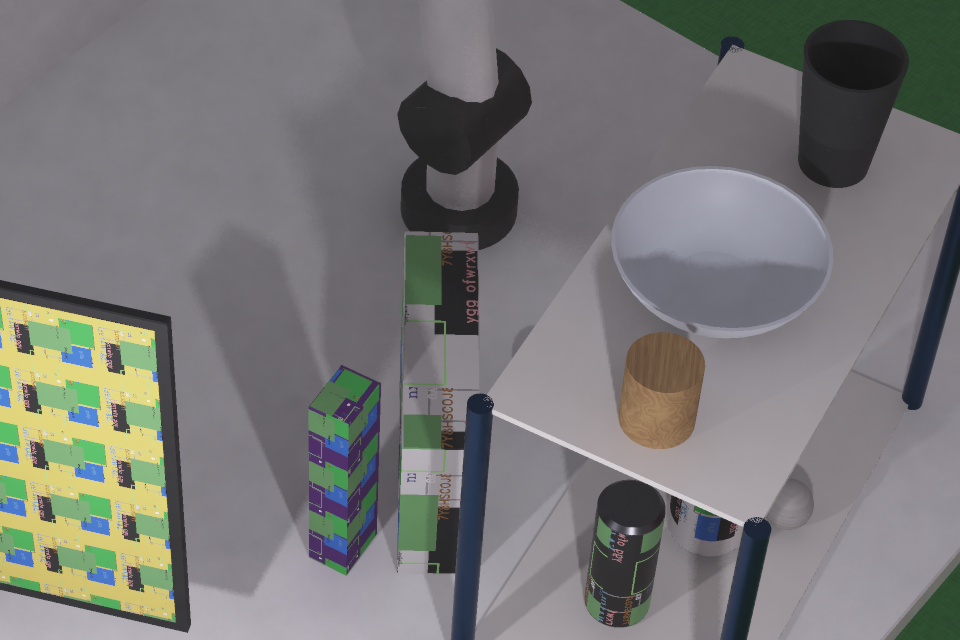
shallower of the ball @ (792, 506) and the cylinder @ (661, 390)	The cylinder
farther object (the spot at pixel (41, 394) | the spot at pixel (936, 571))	The spot at pixel (936, 571)
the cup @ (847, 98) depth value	1.90 meters
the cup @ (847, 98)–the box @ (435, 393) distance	0.40 meters
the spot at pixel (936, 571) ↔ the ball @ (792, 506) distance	0.13 meters
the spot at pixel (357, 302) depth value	2.31 meters
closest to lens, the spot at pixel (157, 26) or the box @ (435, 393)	The box @ (435, 393)
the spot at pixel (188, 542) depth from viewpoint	2.13 meters
